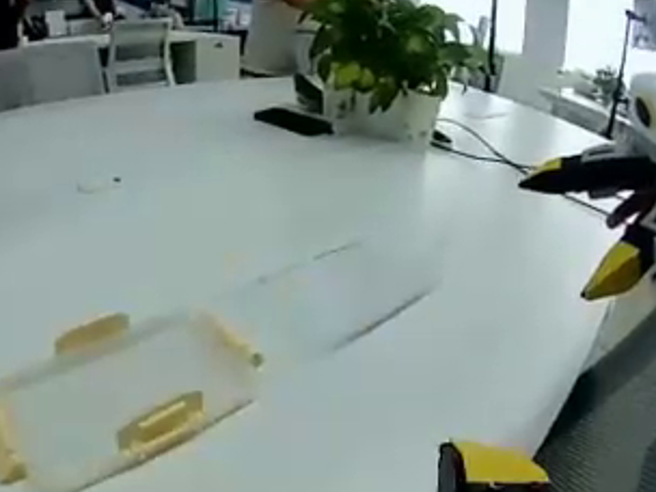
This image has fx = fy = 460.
Measured from the camera, the white counter at column 145, row 216 is 0.501 metres away.
Measured point to point, the white counter at column 145, row 216 and the spot at column 344, row 225 are 0.239 metres apart.
Taking the spot at column 510, row 270 as the reference, the spot at column 184, row 104 is farther away by 0.472 metres.
From the viewpoint of this photo, the spot at column 551, row 221 is 0.696 metres away.
